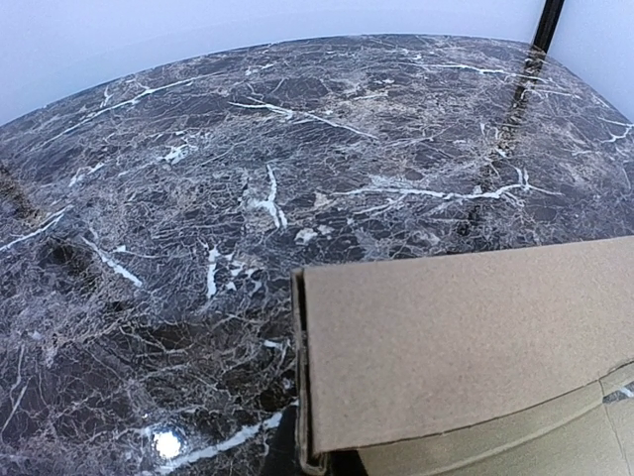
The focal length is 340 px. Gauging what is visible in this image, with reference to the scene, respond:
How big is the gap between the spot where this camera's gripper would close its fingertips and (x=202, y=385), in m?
0.11

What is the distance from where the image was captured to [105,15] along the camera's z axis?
366mm

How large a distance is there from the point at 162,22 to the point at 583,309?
1.858 ft

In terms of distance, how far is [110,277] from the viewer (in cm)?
22.3

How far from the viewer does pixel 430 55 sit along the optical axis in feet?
1.45

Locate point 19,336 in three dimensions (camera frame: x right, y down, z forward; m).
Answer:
(-0.224, 0.075, 0.190)

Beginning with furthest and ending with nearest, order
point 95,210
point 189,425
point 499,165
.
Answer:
1. point 499,165
2. point 95,210
3. point 189,425

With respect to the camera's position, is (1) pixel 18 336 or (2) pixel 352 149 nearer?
(1) pixel 18 336

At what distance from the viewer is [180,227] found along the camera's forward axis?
0.25 metres

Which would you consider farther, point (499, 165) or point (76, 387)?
point (499, 165)

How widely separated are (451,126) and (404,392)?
330mm

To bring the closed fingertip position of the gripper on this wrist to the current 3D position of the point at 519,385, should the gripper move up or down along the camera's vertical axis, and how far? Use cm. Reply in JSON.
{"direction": "up", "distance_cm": 2.2}

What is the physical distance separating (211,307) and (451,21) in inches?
25.16

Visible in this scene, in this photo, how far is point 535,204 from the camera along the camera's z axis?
259mm

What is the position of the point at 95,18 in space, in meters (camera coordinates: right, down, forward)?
(-0.318, -0.330, 0.363)

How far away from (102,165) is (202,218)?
15.1 centimetres

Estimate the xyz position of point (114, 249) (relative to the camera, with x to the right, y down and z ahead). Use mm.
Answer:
(-153, 8, 238)

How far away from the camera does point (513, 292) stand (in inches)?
3.14

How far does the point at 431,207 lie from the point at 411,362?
0.21 metres

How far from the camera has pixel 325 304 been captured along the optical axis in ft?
0.27

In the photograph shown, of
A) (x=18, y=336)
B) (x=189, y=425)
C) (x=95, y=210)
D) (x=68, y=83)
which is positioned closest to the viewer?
(x=189, y=425)

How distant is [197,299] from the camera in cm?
21.3

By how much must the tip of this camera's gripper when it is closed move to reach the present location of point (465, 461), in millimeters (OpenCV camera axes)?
(75, 56, 39)

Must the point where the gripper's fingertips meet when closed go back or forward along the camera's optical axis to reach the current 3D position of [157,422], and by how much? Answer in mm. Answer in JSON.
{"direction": "forward", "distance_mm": 72}

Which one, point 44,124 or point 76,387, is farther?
point 44,124

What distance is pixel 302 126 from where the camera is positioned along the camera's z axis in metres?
0.32

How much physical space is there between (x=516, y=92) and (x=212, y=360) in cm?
48.8
